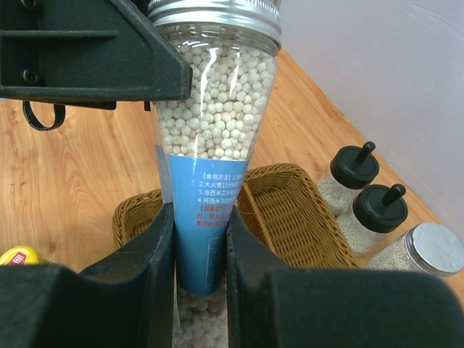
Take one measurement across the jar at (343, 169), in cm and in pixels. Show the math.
True size ≈ 5.6 cm
Edges: (333, 159), (362, 187)
Size in pixels = √((362 − 333)² + (187 − 159)²) = 40 px
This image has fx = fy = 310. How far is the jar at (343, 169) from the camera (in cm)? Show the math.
Depth = focal length × true size ÷ size in pixels = 310 × 5.6 ÷ 40 = 43.4 cm
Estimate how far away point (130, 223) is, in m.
0.439
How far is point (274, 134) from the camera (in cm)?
60.6
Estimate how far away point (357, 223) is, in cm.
41.9
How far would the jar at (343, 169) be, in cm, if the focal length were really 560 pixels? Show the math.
Depth = focal length × true size ÷ size in pixels = 560 × 5.6 ÷ 40 = 78.4 cm
